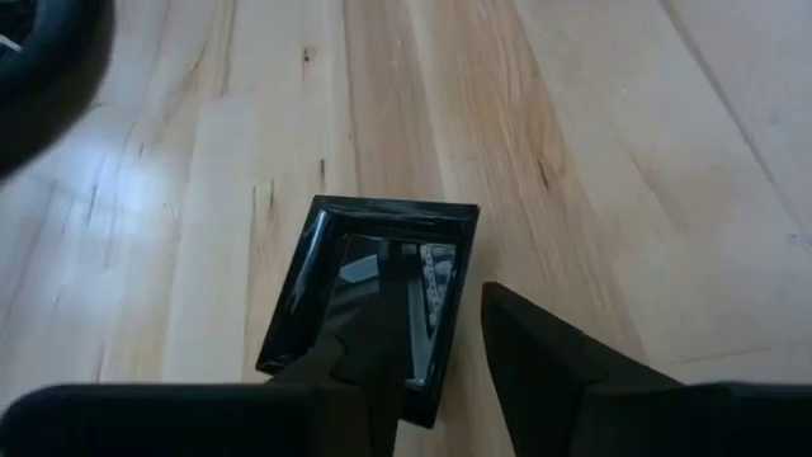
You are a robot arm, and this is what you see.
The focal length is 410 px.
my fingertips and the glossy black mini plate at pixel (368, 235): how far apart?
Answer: 4cm
